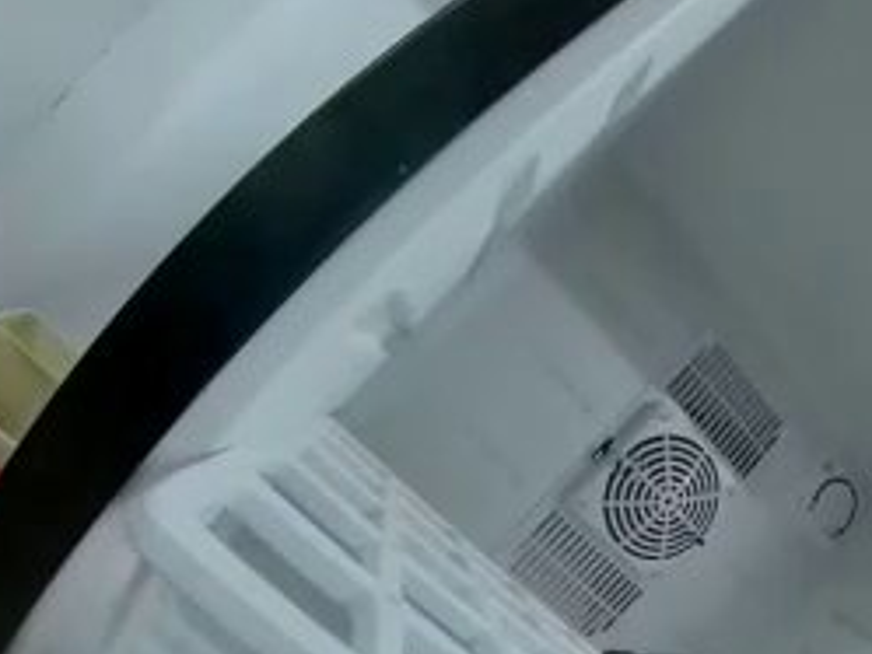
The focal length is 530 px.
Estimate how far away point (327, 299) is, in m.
0.08
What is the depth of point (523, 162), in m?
0.10
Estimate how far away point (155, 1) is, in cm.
29.2
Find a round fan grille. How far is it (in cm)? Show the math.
Pixel: (653, 491)
Edges: (640, 559), (681, 436)
Size in pixels = sqrt((681 - 640)^2 + (559 - 436)^2) = 130 px
True size ≈ 8.1 cm
Distance from the camera = focal length * true size / size in pixels = 530 * 8.1 / 130 = 33.0 cm
